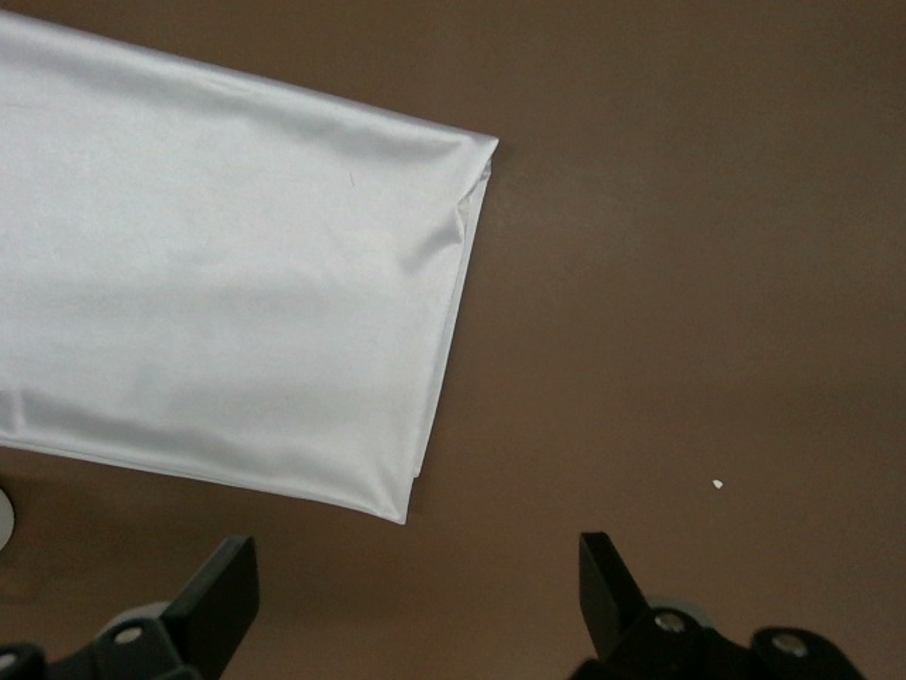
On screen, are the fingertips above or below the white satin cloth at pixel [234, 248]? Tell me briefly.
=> The fingertips appear below the white satin cloth at pixel [234, 248] in the picture.
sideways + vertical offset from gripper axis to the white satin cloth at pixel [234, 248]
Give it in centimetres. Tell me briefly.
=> Translate 17.6 centimeters to the left and 10.4 centimeters up.
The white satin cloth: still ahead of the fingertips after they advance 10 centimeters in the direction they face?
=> Yep.
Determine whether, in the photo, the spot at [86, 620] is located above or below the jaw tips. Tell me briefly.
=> The spot at [86, 620] appears below the jaw tips in the photo.
